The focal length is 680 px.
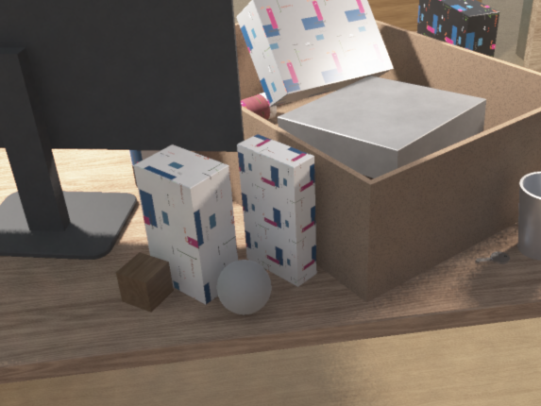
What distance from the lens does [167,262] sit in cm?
85.2

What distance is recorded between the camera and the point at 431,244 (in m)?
0.87

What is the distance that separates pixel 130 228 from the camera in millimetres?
1006

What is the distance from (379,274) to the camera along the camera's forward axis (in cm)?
82.8

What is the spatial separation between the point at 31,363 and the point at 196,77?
400 mm

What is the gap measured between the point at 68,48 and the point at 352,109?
0.41m

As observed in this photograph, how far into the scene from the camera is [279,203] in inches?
32.40

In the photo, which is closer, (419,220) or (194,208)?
(194,208)

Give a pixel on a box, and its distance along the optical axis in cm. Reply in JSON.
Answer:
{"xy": [384, 123], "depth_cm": 93.8}

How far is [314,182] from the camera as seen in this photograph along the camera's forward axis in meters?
0.82

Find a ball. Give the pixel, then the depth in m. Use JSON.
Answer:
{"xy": [244, 287], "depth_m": 0.791}

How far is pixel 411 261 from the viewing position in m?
0.86

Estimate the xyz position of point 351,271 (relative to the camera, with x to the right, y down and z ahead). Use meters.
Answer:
(0.101, 0.085, 0.842)

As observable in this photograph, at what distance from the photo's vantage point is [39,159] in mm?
929

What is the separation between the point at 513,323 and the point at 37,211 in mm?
1434

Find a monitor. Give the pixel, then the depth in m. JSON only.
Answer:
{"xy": [41, 85], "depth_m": 0.898}

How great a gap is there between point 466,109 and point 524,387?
40.84 inches

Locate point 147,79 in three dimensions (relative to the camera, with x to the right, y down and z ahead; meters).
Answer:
(-0.158, -0.159, 0.873)
